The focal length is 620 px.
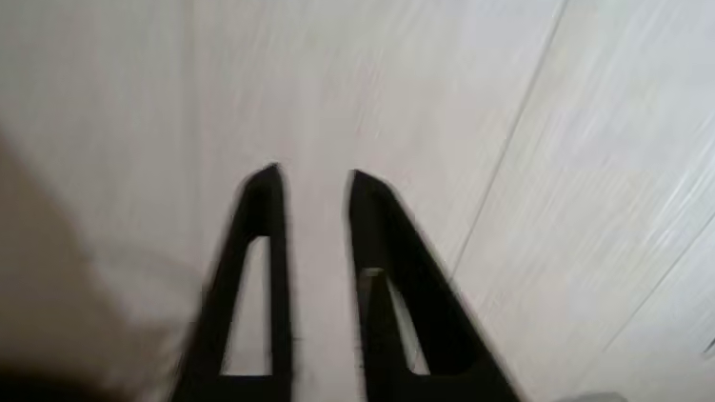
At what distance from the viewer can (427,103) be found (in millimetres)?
385

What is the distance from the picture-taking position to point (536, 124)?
0.419 m

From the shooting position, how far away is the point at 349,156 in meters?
0.402

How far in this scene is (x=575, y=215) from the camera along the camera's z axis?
503mm

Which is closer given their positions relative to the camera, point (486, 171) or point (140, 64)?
point (140, 64)

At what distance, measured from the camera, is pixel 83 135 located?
0.338m

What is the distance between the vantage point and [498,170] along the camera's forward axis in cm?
44.4

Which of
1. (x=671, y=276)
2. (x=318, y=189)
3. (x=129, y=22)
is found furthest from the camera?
(x=671, y=276)

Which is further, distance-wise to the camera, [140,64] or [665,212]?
[665,212]

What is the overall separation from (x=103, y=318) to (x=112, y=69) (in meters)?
0.235

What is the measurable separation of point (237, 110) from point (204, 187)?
6.4 cm

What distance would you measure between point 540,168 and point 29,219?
34.9cm

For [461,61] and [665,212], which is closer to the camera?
[461,61]

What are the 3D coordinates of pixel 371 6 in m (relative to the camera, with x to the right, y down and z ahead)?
(0.006, -0.101, 0.326)

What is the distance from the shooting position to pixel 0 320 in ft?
1.428

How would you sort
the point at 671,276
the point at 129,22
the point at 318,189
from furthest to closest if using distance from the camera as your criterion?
1. the point at 671,276
2. the point at 318,189
3. the point at 129,22

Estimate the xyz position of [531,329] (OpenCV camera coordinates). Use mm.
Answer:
(163, 122, 613)

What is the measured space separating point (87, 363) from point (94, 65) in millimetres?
300

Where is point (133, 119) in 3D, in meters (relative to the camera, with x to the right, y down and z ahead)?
(-0.128, -0.047, 0.338)

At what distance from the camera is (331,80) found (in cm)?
35.4

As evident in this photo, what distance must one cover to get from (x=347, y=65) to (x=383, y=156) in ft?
0.261

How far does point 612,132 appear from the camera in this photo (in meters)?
0.442

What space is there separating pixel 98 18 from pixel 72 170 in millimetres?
106
